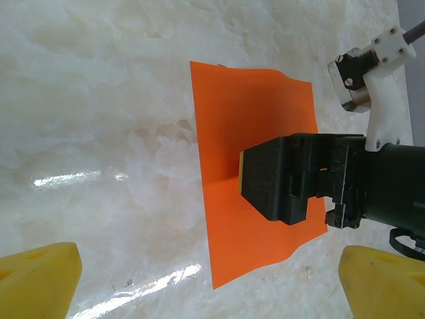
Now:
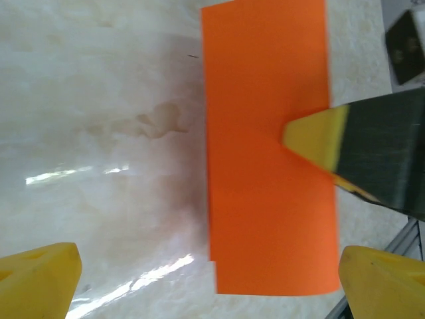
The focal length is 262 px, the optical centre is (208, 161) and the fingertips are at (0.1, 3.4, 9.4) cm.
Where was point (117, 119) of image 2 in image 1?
[161, 124]
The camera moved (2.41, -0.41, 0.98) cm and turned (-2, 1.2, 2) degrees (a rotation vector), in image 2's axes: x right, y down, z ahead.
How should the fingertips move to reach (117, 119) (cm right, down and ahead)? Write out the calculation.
In image 1: (161, 124)
Lens distortion: small
Corrected for the turn = (161, 124) rotated by (2, -1.2, -2) degrees = (154, 116)
Parallax in x = 154 − 117 = 37 px
Pixels from centre = 154 − 208 = -54 px
Depth = (focal length × move right − pixels from centre × move ahead) ÷ parallax = (262 × 2.41 − (-54) × 0.98) ÷ 37 = (631.42 − (-52.92)) ÷ 37 = 684.34 ÷ 37 = 18.5 cm
Right of the camera = (x − centre x) × depth ÷ focal length = (117 − 208) × 18.5 ÷ 262 = -6.4 cm
Down from the camera = (y − centre y) × depth ÷ focal length = (119 − 161) × 18.5 ÷ 262 = -3.0 cm
Offset = (right, down, depth) − fingertips = (-6.4, -3.0, 18.5) − (0.1, 3.4, 9.4) = (-6.5, -6.4, 9.1) cm
If I closed now, would that point be between the fingertips? no
